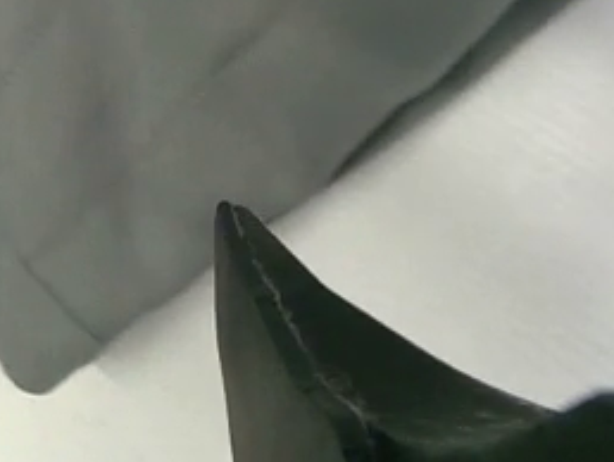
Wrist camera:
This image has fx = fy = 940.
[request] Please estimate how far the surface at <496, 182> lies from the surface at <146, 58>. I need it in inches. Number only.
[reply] 3.7
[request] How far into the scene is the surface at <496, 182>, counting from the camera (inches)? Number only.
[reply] 10.0
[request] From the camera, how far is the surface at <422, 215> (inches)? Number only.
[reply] 10.4
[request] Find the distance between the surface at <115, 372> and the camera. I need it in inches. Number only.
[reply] 12.8
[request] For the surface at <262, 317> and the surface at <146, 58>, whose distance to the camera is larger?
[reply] surface at <146, 58>
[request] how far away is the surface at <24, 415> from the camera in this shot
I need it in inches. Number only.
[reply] 13.8
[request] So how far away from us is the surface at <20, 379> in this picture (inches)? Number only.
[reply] 12.4
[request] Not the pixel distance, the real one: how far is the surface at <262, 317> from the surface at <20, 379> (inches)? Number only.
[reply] 9.3
